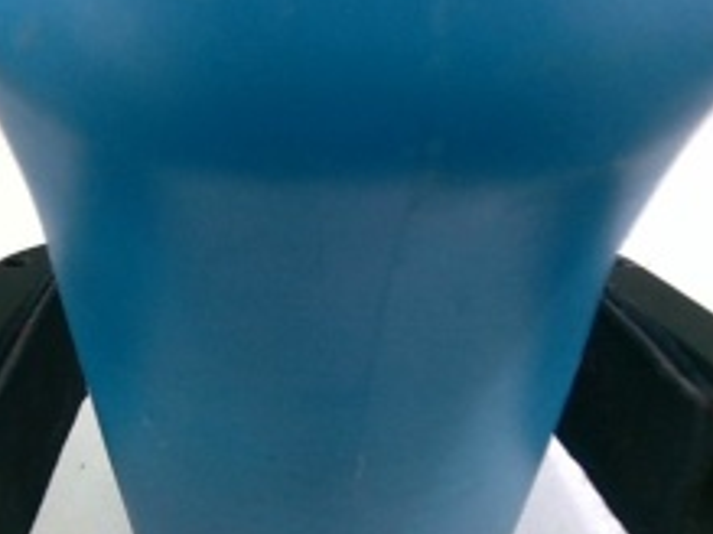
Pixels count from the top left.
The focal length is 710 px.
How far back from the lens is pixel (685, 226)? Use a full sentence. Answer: In this image, the depth of pixel (685, 226) is roughly 26.0 cm.
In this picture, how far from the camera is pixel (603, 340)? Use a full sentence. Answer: The camera sees pixel (603, 340) at a depth of 8.8 cm.
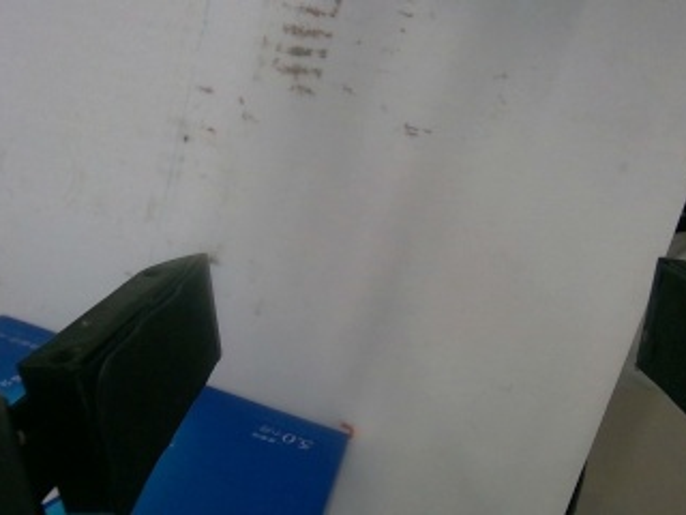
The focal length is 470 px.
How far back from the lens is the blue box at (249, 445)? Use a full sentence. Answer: In this image, the depth of the blue box at (249, 445) is roughly 25.7 cm.
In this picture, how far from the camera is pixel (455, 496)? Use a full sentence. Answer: The camera sees pixel (455, 496) at a depth of 28.8 cm.
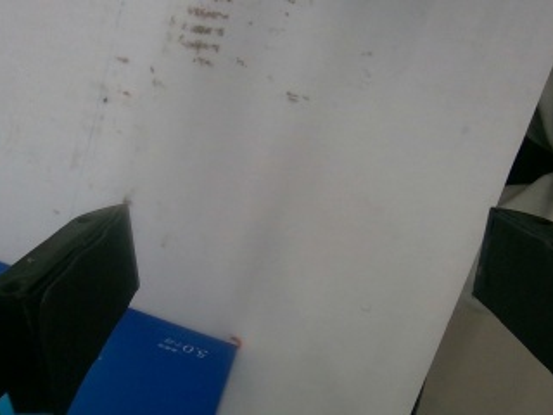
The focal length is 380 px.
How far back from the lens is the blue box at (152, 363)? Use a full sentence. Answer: In this image, the depth of the blue box at (152, 363) is roughly 23.4 cm.
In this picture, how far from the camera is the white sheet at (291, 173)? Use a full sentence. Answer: The camera sees the white sheet at (291, 173) at a depth of 27.2 cm.
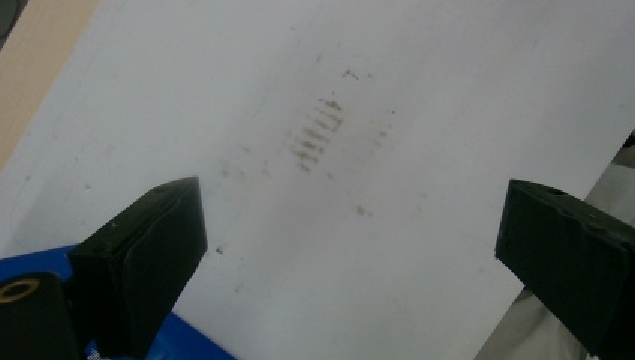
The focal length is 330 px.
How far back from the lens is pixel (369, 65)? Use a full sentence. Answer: In this image, the depth of pixel (369, 65) is roughly 30.7 cm.
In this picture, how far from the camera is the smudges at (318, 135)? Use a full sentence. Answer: The camera sees the smudges at (318, 135) at a depth of 31.1 cm.
